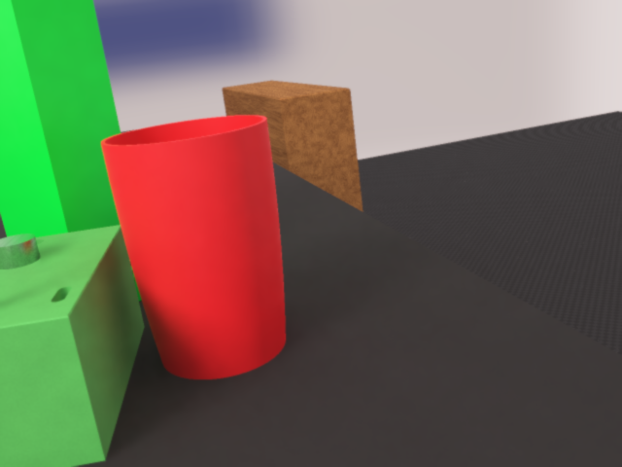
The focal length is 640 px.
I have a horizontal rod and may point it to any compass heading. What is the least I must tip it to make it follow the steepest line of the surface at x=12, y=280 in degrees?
roughly 0 deg
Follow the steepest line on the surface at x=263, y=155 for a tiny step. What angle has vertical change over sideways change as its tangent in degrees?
roughly 90 deg
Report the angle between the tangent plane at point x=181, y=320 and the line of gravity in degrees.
roughly 5 deg
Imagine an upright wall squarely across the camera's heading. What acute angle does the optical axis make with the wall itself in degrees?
roughly 73 deg
